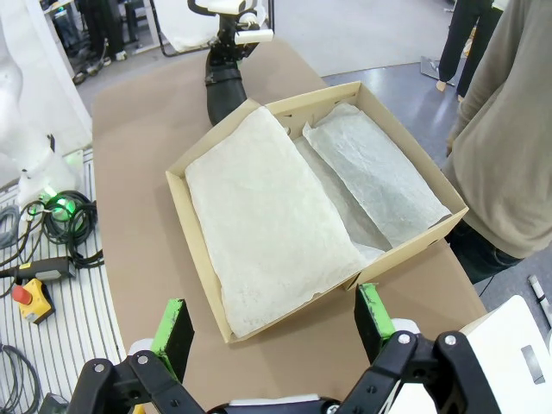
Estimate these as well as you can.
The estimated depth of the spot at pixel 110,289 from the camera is 48.2 centimetres.
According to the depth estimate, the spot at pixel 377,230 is 53.7 centimetres from the camera.
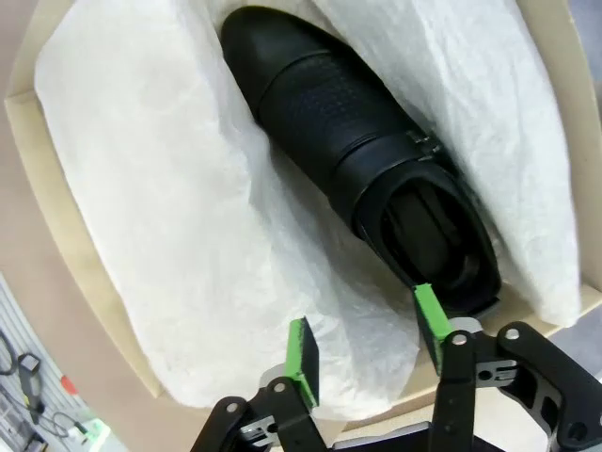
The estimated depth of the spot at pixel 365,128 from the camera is 16.6 centimetres.
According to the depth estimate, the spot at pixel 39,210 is 28.9 centimetres from the camera.
